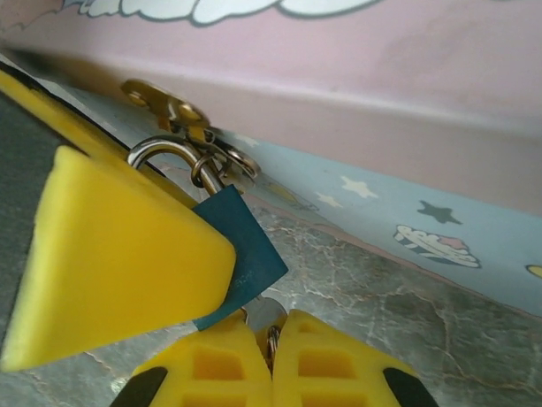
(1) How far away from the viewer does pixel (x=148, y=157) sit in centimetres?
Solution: 8.3 cm
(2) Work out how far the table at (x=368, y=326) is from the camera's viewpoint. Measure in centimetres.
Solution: 13.0 cm
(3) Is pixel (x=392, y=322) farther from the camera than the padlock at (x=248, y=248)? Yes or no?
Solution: Yes
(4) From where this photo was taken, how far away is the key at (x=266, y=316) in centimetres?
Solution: 8.7 cm
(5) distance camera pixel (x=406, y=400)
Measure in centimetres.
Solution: 5.5 cm
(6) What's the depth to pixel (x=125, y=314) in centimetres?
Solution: 5.9 cm
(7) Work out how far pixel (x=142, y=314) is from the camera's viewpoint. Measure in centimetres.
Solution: 6.1 cm
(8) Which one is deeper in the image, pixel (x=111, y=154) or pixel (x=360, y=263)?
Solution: Pixel (x=360, y=263)
